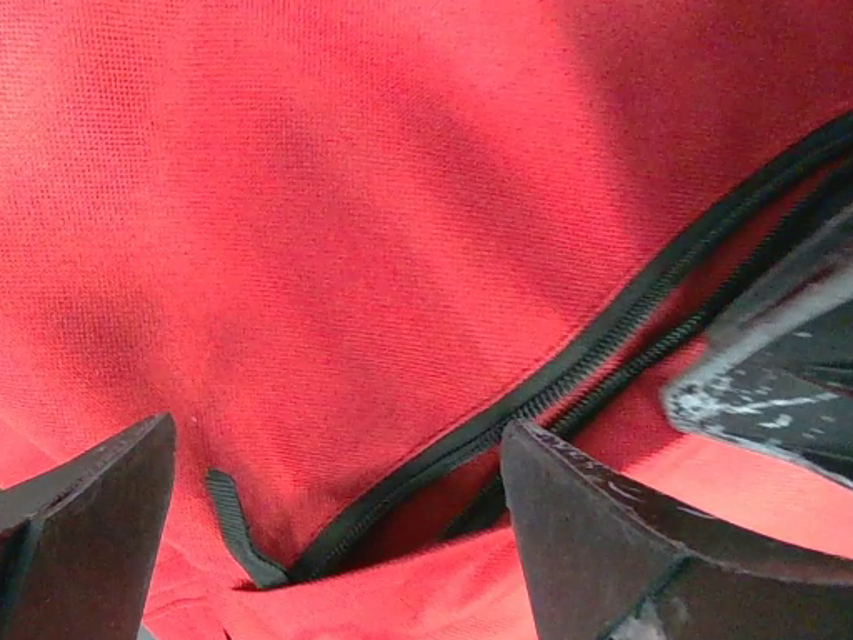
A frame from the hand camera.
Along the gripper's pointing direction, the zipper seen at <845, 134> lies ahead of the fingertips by 5 cm.
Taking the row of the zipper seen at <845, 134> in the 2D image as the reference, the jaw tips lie below it.
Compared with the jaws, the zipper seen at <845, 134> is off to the right.
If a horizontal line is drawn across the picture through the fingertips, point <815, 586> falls below it.
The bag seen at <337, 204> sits 5 cm from the gripper's fingertips.
